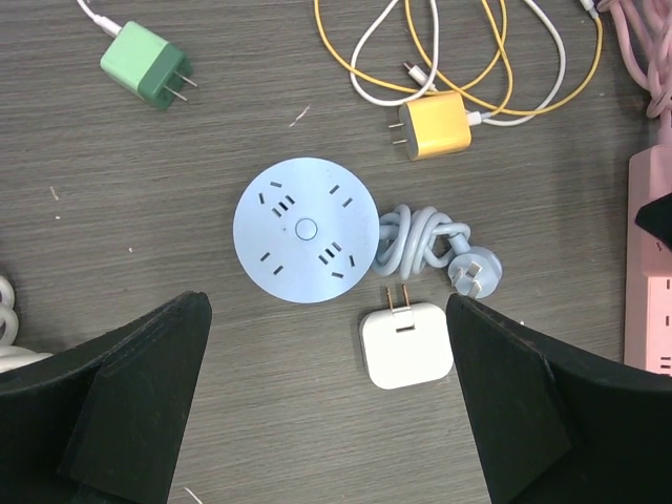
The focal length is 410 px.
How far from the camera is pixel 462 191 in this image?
32.7cm

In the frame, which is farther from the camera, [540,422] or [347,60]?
[347,60]

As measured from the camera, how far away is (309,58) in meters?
0.317

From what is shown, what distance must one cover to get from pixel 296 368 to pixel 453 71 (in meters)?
0.263

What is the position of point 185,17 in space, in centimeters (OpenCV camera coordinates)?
(-11.4, -17.9, 30.8)

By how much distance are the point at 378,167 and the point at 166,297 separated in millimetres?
186

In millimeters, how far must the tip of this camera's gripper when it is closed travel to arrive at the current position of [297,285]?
131

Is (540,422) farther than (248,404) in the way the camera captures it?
No

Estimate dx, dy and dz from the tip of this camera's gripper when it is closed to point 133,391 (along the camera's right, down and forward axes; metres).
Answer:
(-0.043, 0.013, -0.057)

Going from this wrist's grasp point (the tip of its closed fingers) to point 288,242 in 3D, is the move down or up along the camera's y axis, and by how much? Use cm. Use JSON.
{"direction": "up", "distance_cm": 2.6}

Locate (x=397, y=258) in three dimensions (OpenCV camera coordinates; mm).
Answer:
(40, 3, 272)

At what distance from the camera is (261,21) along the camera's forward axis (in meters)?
0.314

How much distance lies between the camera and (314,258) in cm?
27.9

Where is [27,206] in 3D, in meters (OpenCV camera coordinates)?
(-0.220, -0.034, 0.290)

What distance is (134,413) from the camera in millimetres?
93

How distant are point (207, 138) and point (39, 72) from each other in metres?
0.127

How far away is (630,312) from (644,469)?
33.3 centimetres

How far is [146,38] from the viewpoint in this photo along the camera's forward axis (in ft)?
0.915

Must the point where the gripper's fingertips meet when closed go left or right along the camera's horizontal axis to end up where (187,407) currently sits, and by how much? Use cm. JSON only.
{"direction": "left", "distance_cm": 4.3}

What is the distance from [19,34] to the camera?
0.294 metres

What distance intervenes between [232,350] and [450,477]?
195 millimetres

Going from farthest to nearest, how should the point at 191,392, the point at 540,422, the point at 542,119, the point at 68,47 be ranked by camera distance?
the point at 542,119 → the point at 68,47 → the point at 191,392 → the point at 540,422

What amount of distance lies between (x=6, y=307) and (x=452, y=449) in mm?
336

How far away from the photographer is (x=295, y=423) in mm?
306

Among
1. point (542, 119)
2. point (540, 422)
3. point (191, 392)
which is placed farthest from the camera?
point (542, 119)

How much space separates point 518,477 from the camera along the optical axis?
0.313ft

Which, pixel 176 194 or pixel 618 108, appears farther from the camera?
pixel 618 108
